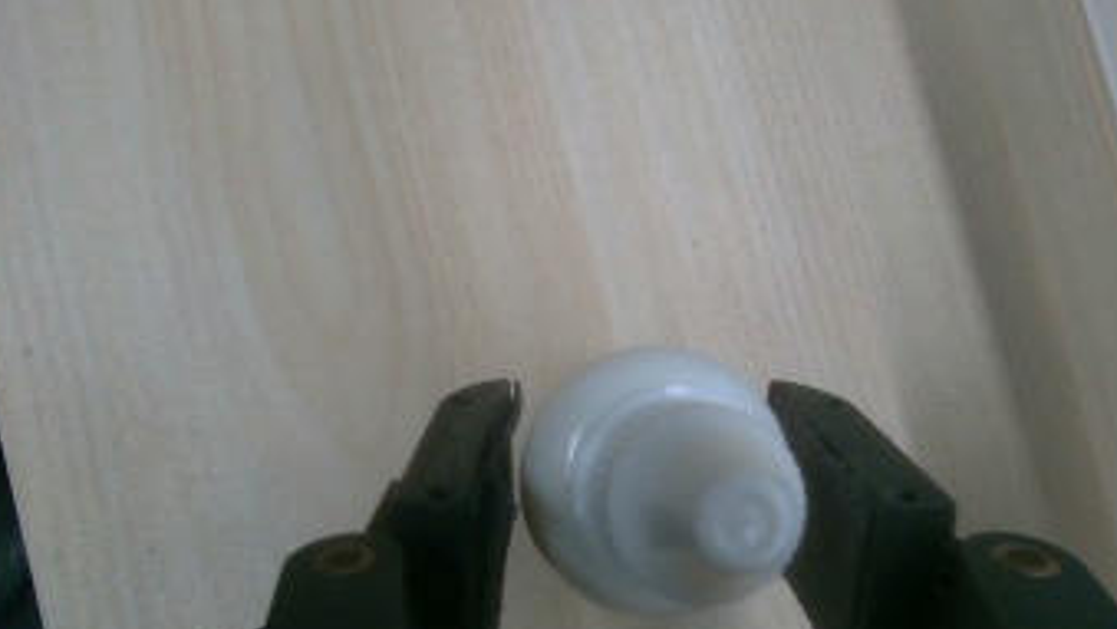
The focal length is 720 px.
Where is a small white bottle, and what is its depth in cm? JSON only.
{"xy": [660, 479], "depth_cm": 7.6}
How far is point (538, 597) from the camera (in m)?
0.127
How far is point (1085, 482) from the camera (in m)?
0.131
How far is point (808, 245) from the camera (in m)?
0.130
